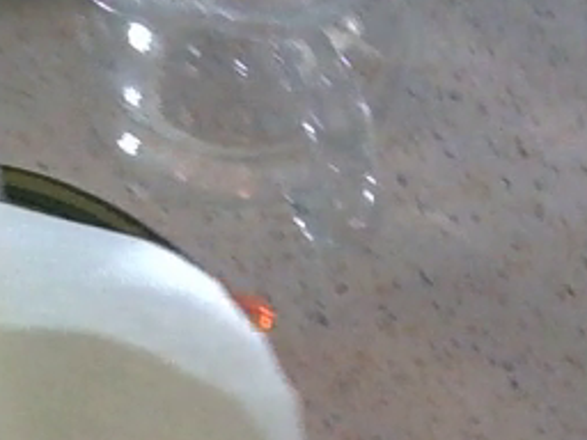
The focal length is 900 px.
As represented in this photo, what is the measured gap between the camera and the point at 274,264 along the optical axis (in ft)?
0.94

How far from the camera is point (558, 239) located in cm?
29.3

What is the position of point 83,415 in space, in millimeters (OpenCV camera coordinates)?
(-29, 27, 121)

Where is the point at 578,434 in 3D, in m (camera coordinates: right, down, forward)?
(0.085, 0.065, 0.271)

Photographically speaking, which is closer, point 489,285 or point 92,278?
point 92,278

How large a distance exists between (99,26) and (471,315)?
0.523 feet

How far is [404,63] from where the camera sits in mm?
314

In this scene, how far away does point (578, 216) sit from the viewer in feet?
0.97

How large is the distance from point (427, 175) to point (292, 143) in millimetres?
45

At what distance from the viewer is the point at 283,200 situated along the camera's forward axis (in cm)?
29.5

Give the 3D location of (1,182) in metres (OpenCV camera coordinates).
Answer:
(-0.037, -0.005, 0.114)

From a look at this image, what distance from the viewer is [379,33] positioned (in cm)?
31.8

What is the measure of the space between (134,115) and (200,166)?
0.097 ft

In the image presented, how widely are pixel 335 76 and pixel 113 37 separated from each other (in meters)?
0.08

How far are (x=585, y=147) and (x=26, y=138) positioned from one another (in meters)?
0.18

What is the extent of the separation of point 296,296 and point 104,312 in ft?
0.59

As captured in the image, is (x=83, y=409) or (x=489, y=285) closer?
(x=83, y=409)

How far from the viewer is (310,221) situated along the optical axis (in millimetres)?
293

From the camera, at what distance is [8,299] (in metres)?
0.11

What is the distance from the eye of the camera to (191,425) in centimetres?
10.7
